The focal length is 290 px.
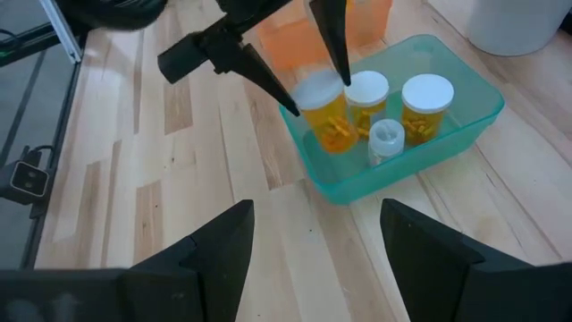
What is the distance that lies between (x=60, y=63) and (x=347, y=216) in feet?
2.275

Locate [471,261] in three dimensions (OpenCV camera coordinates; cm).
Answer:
(3.8, 2.1, 6.0)

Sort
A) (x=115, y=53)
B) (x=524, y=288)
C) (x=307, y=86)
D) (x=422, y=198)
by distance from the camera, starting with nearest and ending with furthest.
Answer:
(x=524, y=288)
(x=307, y=86)
(x=422, y=198)
(x=115, y=53)

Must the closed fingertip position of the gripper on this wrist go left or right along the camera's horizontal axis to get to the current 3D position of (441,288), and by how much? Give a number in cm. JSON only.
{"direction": "right", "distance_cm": 2.5}

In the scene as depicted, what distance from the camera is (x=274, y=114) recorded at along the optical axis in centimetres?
39.8

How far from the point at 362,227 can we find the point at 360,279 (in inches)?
1.97

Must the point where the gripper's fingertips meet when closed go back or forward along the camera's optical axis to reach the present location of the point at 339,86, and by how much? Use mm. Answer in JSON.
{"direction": "forward", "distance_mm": 125}

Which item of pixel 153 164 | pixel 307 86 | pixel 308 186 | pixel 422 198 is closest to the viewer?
pixel 307 86

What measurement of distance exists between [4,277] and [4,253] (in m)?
0.503

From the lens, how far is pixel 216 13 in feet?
1.875

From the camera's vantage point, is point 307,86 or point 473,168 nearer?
point 307,86

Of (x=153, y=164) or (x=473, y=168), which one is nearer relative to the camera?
(x=473, y=168)

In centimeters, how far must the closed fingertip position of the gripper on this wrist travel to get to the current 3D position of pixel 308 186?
22.2

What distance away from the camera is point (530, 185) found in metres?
0.274

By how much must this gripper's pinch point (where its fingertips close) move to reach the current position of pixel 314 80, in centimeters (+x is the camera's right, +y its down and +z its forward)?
(1.1, -9.1, 14.1)

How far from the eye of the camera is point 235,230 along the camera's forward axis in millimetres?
82

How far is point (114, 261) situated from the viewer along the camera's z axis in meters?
0.342

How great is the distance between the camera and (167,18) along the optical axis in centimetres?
61.0

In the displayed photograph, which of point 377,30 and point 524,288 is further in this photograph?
point 377,30

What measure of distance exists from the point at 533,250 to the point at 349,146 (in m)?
0.181

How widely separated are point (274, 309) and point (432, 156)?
0.692ft

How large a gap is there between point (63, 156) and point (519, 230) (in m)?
0.608

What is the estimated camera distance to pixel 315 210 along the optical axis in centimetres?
31.4

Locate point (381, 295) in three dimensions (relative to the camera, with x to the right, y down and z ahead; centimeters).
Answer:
(8.3, 11.8, 25.8)

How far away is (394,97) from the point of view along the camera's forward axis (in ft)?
1.185

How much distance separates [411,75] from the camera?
35.2 cm

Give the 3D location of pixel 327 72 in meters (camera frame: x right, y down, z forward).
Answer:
(0.033, -0.078, 0.249)
